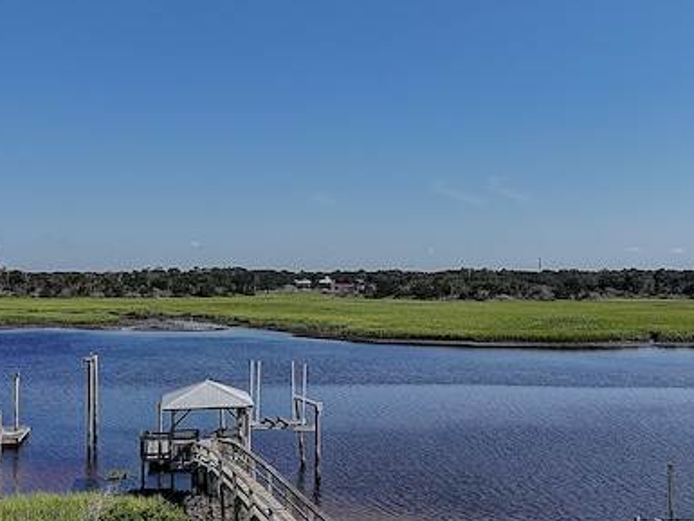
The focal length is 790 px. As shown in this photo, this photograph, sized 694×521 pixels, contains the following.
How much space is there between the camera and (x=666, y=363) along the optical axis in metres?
61.3

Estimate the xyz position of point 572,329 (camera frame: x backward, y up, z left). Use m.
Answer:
(-79.11, -6.92, -22.38)

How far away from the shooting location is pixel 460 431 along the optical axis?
34.4 meters

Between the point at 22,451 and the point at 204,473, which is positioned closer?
the point at 204,473

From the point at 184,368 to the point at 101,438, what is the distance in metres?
20.8

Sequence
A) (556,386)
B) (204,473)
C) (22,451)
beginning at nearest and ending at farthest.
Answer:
(204,473) → (22,451) → (556,386)

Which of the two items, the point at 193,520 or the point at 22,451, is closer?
the point at 193,520

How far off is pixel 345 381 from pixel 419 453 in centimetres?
1879

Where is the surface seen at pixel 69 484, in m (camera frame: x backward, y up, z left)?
(-25.77, -7.48, 9.26)

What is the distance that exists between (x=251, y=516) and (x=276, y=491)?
519cm

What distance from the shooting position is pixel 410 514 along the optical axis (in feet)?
74.2

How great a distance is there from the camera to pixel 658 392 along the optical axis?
153 ft

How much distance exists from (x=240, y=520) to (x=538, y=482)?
10272 millimetres

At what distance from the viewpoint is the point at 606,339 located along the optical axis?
7414cm

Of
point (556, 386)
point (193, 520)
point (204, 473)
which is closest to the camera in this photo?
point (193, 520)

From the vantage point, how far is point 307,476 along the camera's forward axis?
2735 cm

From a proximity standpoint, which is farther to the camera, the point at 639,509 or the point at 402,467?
the point at 402,467

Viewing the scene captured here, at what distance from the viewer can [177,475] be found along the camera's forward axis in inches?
1109

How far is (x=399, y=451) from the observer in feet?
101

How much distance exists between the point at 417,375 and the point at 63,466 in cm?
2780

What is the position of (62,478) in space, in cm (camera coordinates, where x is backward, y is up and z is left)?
(-2651, -751, 978)

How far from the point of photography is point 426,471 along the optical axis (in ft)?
90.4

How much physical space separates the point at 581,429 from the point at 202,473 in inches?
701
